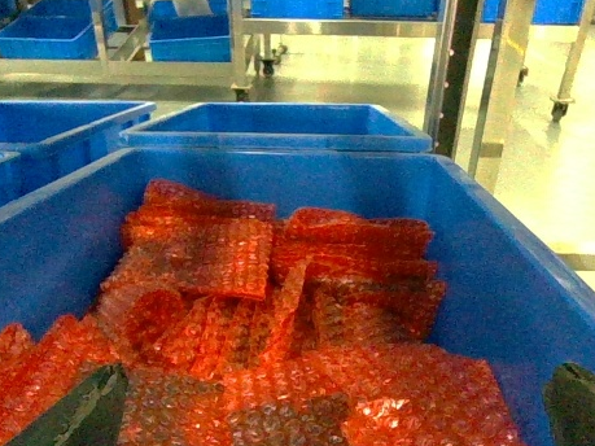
Please determine whether the blue crate at pixel (508,276) is closer to the camera than the spot at (323,218).
=> Yes.
Please determine whether the spot at (433,105) is closer to the camera than the spot at (424,366).
=> No.
Please determine whether the spot at (418,235) is closer to the camera than the spot at (7,419).
=> No.
How far is the spot at (179,355) from me, looking through this camera in cm?
=> 32.3 cm.
What depth does the camera see the spot at (359,355) at in cm?
=> 30.1 cm.
How far are the blue crate at pixel (508,276) and the spot at (179,355) from each other in cm?
=> 20.7 cm.
